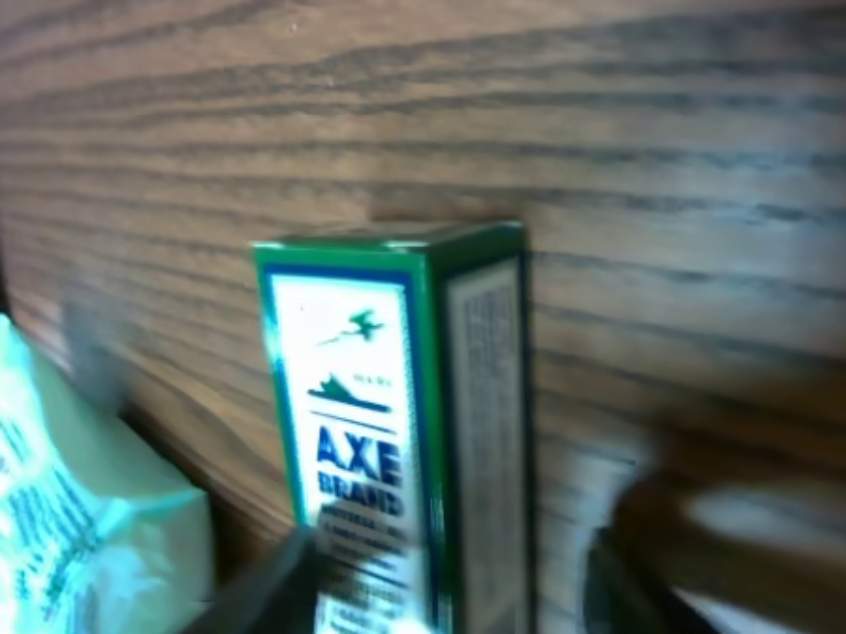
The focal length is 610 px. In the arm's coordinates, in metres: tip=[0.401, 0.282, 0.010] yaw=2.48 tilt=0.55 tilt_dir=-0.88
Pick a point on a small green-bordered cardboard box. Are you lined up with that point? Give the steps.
Small green-bordered cardboard box: pixel (393, 300)
Going straight down, the gripper lands at: (448, 560)
Gap right in the picture ≈ -0.003 m
Gap up in the picture ≈ 0.043 m
Picture right, in the arm's axes = (cos(yaw), sin(yaw)) = (cos(2.48), sin(2.48)) = (-0.789, 0.614)
Picture up, in the arm's axes = (-sin(yaw), cos(yaw)) = (-0.614, -0.789)
Move = gap right × picture right + gap up × picture up = -0.003 × (-0.789, 0.614) + 0.043 × (-0.614, -0.789) = (-0.024, -0.036) m
New position = tip + move = (0.401, 0.282) + (-0.024, -0.036) = (0.377, 0.246) m
Length of the move = √((-0.024)² + (-0.036)²) = 0.043 m
Lined up (within 0.02 m)? 0.043 ≥ 0.02, so no
